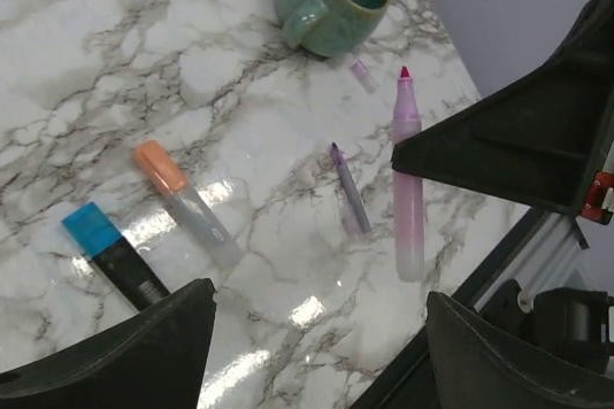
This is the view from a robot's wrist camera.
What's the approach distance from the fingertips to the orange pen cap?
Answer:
19.4 cm
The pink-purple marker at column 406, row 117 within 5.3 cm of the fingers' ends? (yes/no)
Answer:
no
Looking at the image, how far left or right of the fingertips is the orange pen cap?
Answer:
13.6 cm left
